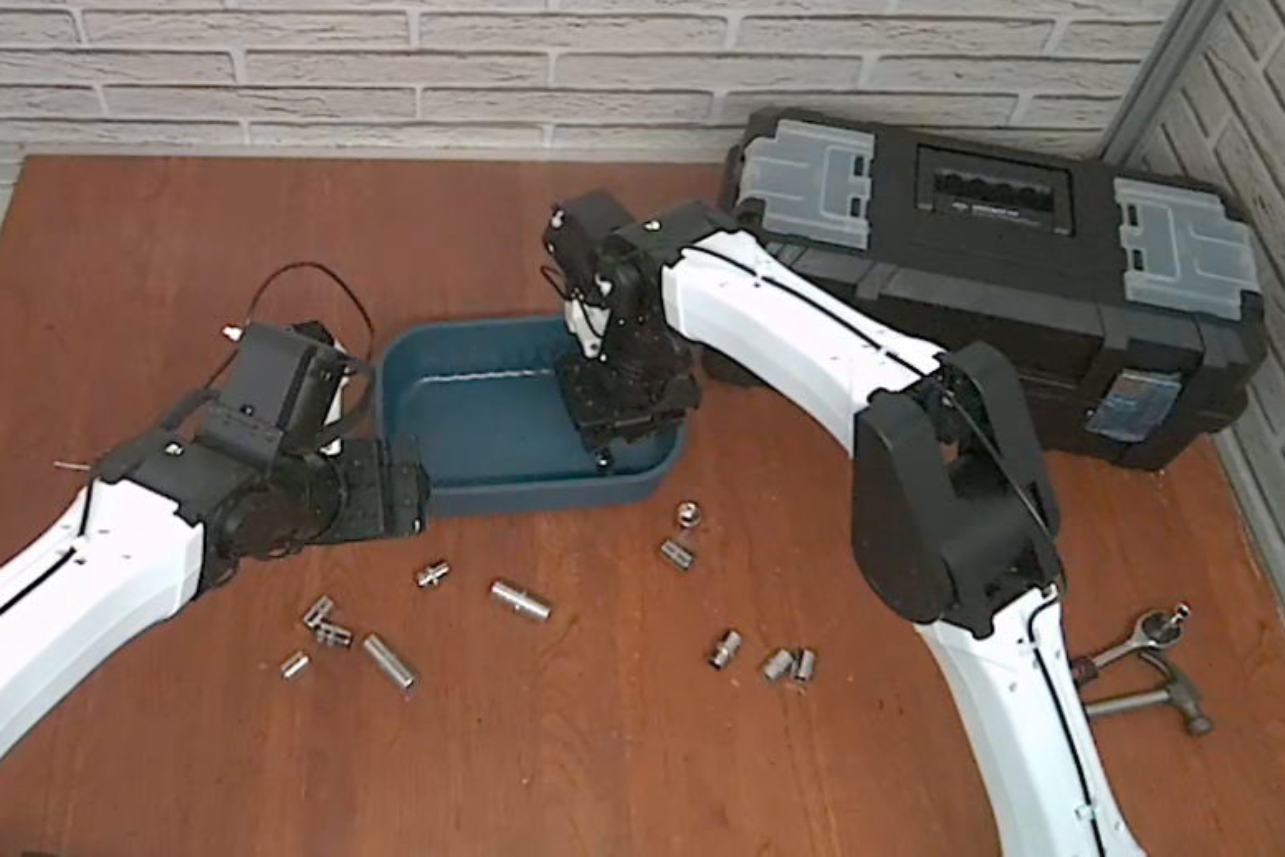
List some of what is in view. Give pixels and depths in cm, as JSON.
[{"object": "long chrome socket", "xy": [382, 654], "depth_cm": 89.2}, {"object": "black grey toolbox", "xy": [1093, 272], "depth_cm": 91.2}]
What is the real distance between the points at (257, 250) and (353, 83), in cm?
19.5
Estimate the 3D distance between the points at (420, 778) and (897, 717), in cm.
35.2
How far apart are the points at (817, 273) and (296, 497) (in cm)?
44.6
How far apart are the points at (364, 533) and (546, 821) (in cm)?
25.7
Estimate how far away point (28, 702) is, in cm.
49.8
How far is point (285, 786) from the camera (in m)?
0.844
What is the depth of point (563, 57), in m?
1.177
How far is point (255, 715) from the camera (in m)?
0.873
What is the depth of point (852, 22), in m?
1.145
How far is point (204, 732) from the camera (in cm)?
87.1
